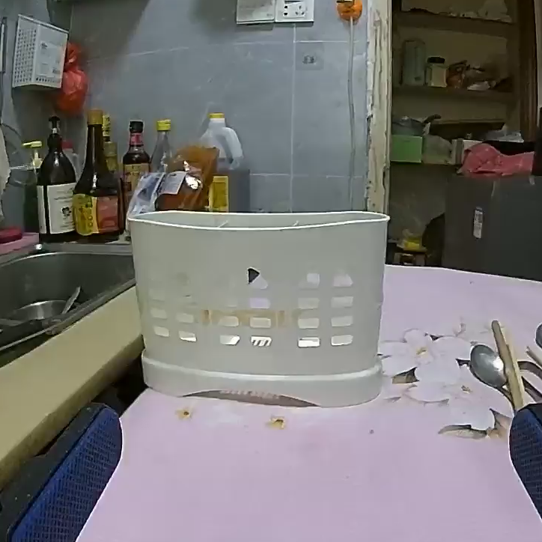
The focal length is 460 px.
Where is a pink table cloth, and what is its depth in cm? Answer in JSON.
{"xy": [308, 519], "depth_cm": 20.3}
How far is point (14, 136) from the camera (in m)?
0.816
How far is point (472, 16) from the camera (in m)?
1.926
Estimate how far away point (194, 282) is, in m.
0.307
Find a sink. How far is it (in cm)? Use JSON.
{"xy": [38, 287], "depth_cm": 77.5}
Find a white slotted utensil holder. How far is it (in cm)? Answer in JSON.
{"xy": [261, 299], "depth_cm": 30.3}
